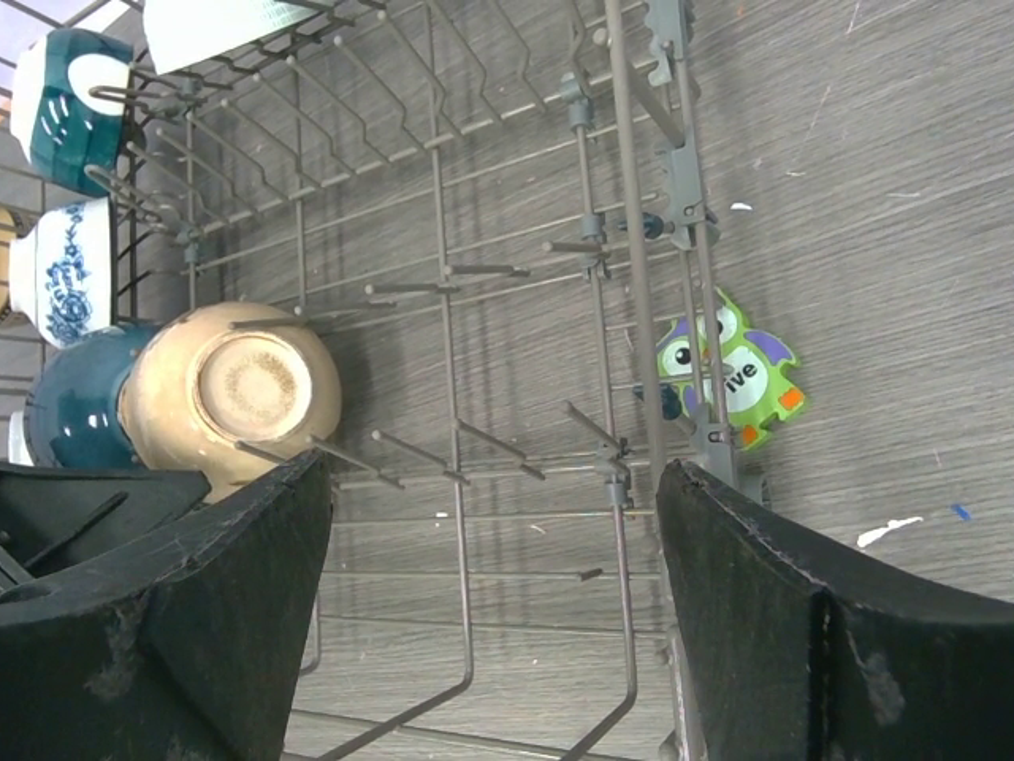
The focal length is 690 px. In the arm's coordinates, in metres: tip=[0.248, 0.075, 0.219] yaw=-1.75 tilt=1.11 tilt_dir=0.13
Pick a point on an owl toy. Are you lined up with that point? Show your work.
Owl toy: pixel (764, 397)
Spot straight below the gripper: (726, 483)
Error right in the image ≈ 0.024 m
Error up in the image ≈ 0.038 m
Image right, in the arm's axes = (cos(yaw), sin(yaw)) = (cos(-1.75), sin(-1.75)) = (-0.178, -0.984)
Image up, in the arm's axes = (-sin(yaw), cos(yaw)) = (0.984, -0.178)
Move = error right × image right + error up × image up = 0.024 × (-0.178, -0.984) + 0.038 × (0.984, -0.178) = (0.033, -0.030) m
Goal = tip + move = (0.248, 0.075) + (0.033, -0.030) = (0.281, 0.045) m
Length of the move = √(0.033² + (-0.030)²) = 0.045 m
Lined up (within 0.02 m)? 0.045 ≥ 0.02, so no
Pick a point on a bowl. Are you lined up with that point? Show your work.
Bowl: pixel (232, 384)
Spot straight below the gripper: (726, 483)
Error right in the image ≈ -0.210 m
Error up in the image ≈ 0.049 m
Image right, in the arm's axes = (cos(yaw), sin(yaw)) = (cos(-1.75), sin(-1.75)) = (-0.178, -0.984)
Image up, in the arm's axes = (-sin(yaw), cos(yaw)) = (0.984, -0.178)
Move = error right × image right + error up × image up = -0.210 × (-0.178, -0.984) + 0.049 × (0.984, -0.178) = (0.086, 0.198) m
Goal = tip + move = (0.248, 0.075) + (0.086, 0.198) = (0.334, 0.273) m
Length of the move = √(0.086² + 0.198²) = 0.216 m
Lined up (within 0.02 m)? 0.216 ≥ 0.02, so no
